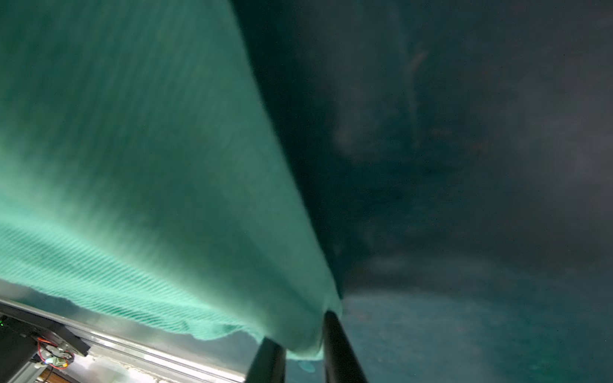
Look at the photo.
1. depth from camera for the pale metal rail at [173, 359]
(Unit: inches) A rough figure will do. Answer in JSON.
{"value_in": 10}
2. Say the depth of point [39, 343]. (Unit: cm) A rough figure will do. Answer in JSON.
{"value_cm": 33}
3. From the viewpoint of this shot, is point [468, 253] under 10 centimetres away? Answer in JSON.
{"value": true}
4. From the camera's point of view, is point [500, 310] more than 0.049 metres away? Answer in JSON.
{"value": true}
